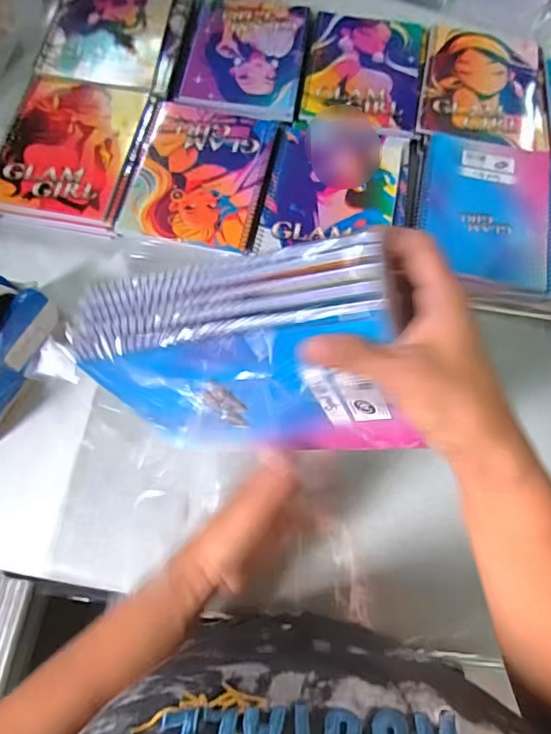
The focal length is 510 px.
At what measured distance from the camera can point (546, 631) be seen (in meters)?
0.26

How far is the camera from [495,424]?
248 millimetres

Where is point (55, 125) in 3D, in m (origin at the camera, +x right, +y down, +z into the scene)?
(-0.270, -0.297, 0.617)

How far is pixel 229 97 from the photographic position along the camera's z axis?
641 mm

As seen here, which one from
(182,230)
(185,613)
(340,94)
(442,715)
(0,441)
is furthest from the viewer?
(340,94)

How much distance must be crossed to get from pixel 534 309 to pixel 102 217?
0.50m

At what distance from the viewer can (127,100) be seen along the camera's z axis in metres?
0.64

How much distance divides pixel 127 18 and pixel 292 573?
2.409 ft

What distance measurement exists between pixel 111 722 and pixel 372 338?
226 millimetres

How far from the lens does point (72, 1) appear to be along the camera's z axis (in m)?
0.69

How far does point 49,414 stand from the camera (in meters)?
0.52

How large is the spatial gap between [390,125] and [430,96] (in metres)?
0.07

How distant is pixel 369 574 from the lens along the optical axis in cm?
47.8

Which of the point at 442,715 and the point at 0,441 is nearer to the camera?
the point at 442,715

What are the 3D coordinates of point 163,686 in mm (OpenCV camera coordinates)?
(-57, 162, 260)

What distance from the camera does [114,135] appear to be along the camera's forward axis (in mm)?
615

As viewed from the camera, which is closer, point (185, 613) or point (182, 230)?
point (185, 613)

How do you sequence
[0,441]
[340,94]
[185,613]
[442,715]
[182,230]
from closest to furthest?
[442,715] → [185,613] → [0,441] → [182,230] → [340,94]

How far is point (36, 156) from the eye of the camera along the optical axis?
1.968 ft

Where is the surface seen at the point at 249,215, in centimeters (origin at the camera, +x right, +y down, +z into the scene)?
(-2.9, -17.4, 57.8)

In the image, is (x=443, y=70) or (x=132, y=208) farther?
(x=443, y=70)

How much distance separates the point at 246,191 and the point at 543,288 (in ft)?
1.16

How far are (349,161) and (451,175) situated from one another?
0.409 ft
